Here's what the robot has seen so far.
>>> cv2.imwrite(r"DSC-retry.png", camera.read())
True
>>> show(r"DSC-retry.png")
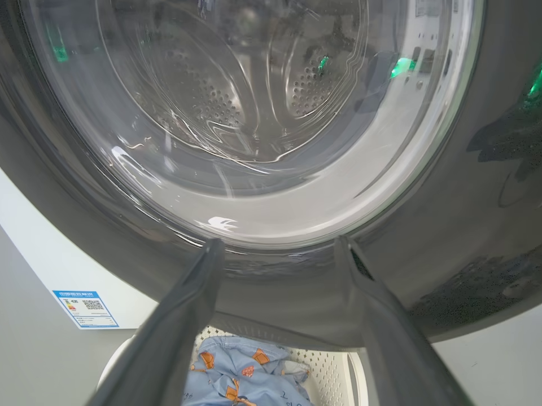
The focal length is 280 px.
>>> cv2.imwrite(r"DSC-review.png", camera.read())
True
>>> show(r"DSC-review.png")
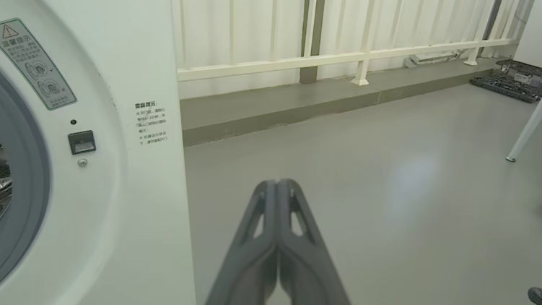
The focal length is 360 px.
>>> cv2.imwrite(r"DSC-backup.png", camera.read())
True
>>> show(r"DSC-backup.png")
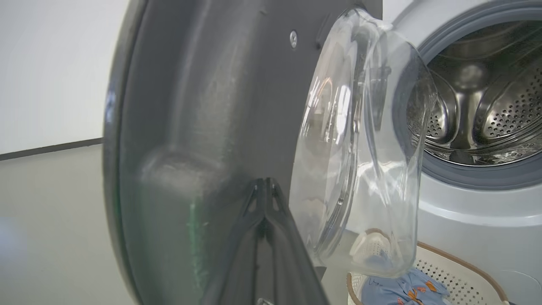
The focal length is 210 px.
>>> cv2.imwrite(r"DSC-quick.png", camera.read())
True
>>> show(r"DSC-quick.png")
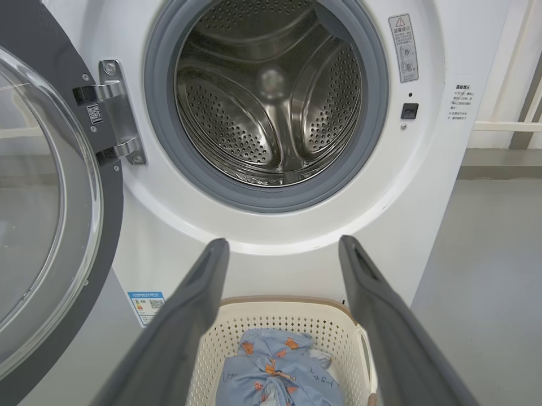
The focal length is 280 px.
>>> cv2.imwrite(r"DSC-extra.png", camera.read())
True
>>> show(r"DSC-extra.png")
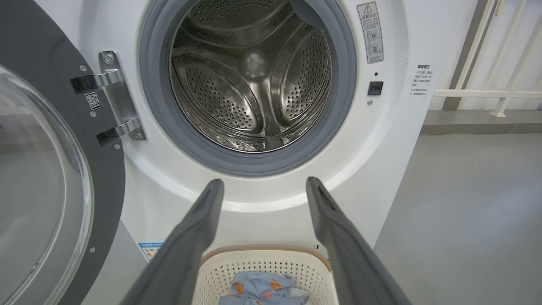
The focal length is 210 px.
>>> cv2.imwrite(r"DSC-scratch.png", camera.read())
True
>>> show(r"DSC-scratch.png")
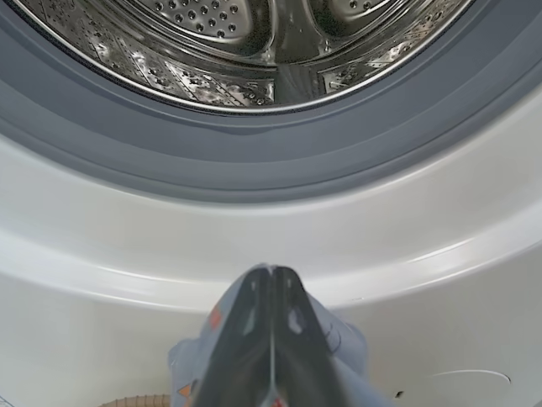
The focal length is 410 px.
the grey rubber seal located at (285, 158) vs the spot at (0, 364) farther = spot at (0, 364)
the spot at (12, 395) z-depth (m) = 0.355
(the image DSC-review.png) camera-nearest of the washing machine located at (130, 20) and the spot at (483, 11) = washing machine located at (130, 20)
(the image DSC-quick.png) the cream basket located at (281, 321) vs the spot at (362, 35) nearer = spot at (362, 35)
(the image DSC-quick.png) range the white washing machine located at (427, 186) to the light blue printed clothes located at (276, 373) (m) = 0.383
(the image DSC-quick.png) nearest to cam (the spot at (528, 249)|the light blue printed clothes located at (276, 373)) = light blue printed clothes located at (276, 373)
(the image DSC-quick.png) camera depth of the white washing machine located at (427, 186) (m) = 0.427
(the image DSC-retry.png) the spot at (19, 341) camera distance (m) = 0.492
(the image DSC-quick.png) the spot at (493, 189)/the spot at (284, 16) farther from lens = spot at (493, 189)
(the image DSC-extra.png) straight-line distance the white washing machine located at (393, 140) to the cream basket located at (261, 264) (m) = 0.379
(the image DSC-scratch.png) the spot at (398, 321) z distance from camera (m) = 0.281
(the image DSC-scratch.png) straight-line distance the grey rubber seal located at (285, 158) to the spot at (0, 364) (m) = 0.271
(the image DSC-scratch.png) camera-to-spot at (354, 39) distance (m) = 0.469
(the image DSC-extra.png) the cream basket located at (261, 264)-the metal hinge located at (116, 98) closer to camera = metal hinge
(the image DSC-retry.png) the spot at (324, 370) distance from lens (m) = 0.414
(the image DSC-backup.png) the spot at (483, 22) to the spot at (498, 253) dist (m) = 0.460
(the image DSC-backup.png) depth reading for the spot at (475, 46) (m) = 0.508
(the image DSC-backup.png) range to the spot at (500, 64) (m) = 0.508
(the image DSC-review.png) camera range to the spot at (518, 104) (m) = 1.826
